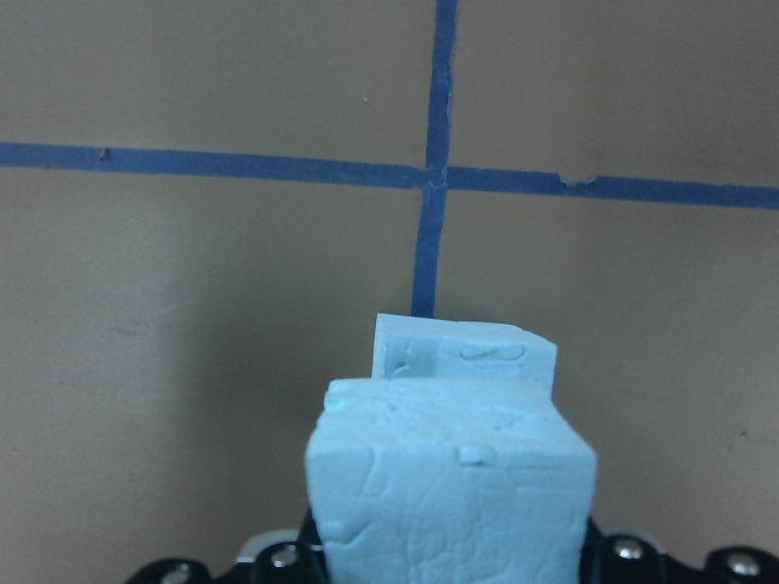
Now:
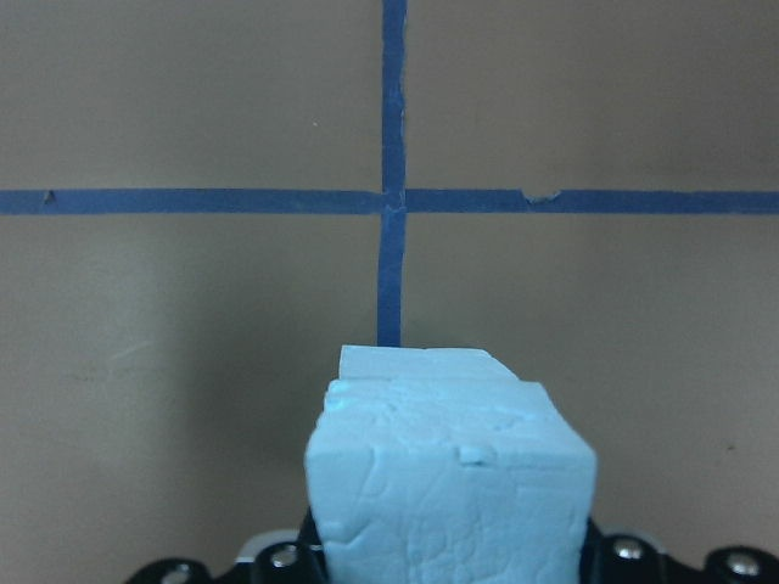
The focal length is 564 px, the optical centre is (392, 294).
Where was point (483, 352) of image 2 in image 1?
[514, 327]
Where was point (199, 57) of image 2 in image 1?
[257, 28]
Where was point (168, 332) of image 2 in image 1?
[211, 292]
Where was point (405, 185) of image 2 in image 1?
[448, 163]
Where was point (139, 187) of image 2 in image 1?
[192, 150]
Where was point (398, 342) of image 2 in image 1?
[432, 313]
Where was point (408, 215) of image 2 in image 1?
[449, 192]
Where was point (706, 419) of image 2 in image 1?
[722, 405]
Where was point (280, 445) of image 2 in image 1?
[312, 408]
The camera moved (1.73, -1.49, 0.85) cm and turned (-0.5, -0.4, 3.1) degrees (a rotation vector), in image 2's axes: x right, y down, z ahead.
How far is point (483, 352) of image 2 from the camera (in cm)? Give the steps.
Same point in image 1: (514, 327)
Lens distortion: small
Without the rotation = (514, 327) rotated by (0.5, 0.4, -3.1) degrees = (520, 315)
Disparity in x = 520 - 483 = 37 px
Pixels from centre = 520 - 392 = 128 px
Depth = (focal length * move right - pixels from centre * move ahead) / disparity = (564 * 1.73 - 128 * 0.85) / 37 = (975.72 - 108.8) / 37 = 866.92 / 37 = 23.4 cm
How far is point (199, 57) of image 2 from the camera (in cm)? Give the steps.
Same point in image 1: (257, 28)
Lens distortion: small
Without the rotation = (257, 28) rotated by (0.5, 0.4, -3.1) degrees = (246, 30)
Disparity in x = 246 - 199 = 47 px
Pixels from centre = 246 - 392 = -146 px
Depth = (focal length * move right - pixels from centre * move ahead) / disparity = (564 * 1.73 - (-146) * 0.85) / 47 = (975.72 - (-124.1)) / 47 = 1099.82 / 47 = 23.4 cm
